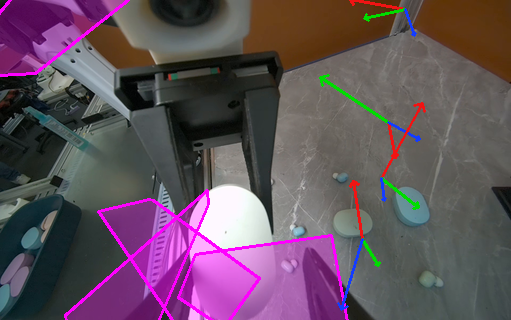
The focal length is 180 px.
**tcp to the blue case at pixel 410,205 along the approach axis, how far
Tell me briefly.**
16.5 centimeters along the approach axis.

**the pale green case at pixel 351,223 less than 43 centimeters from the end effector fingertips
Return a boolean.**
True

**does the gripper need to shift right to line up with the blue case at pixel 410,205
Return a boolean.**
True

